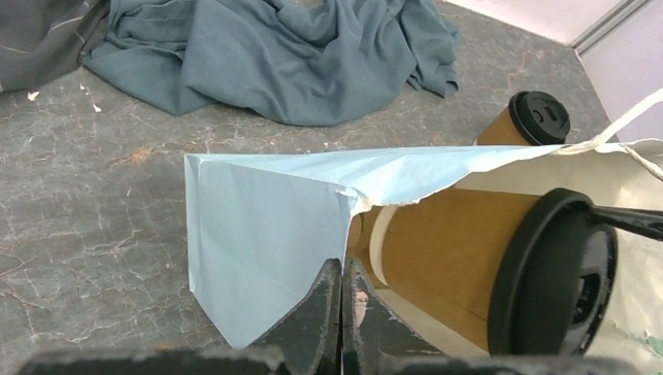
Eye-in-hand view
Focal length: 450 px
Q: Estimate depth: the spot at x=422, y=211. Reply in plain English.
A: Looking through the camera, the spot at x=422, y=211 is about 22.1 cm away.
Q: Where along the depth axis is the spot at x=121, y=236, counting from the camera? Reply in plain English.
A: The spot at x=121, y=236 has a depth from the camera of 36.2 cm.
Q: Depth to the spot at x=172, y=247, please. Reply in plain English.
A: From the viewpoint of this photo, the spot at x=172, y=247 is 37.4 cm away.
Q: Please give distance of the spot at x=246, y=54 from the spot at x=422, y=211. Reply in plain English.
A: The Euclidean distance from the spot at x=246, y=54 to the spot at x=422, y=211 measures 31.8 cm.
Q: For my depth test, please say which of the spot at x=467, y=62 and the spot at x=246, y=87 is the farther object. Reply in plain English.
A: Of the spot at x=467, y=62 and the spot at x=246, y=87, the more remote from the camera is the spot at x=467, y=62.
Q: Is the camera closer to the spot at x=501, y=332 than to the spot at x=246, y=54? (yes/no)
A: Yes.
